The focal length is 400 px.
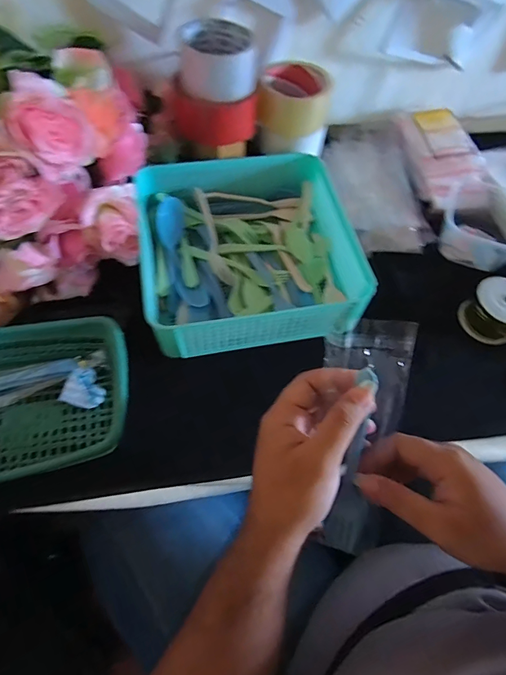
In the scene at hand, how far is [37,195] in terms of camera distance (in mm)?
385

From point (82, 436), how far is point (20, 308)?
0.609ft

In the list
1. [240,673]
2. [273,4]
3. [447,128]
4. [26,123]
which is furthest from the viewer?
[447,128]

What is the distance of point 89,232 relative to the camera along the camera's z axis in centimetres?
44.0

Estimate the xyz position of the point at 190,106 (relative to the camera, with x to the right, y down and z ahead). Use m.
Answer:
(-0.078, -0.290, 0.496)

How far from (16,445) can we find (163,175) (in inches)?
14.10

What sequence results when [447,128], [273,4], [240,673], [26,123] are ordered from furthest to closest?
1. [447,128]
2. [273,4]
3. [26,123]
4. [240,673]

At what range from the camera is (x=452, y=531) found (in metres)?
0.28

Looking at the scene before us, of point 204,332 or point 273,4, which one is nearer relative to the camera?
point 204,332

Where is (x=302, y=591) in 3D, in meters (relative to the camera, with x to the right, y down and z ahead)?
(0.052, 0.268, 0.417)

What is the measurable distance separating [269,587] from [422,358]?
364mm

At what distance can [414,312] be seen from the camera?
20.70 inches

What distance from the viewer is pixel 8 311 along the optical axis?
1.527ft

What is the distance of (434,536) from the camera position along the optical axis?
278 millimetres

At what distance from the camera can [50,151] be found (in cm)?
35.4

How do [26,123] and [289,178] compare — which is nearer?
[26,123]

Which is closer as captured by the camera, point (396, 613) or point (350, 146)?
point (396, 613)

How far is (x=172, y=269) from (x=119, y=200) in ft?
0.33

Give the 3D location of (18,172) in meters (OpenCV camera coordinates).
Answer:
(-0.206, -0.144, 0.346)

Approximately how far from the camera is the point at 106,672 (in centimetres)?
64.2

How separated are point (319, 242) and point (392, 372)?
0.31m

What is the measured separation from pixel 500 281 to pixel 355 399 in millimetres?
329

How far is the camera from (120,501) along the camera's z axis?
432 mm
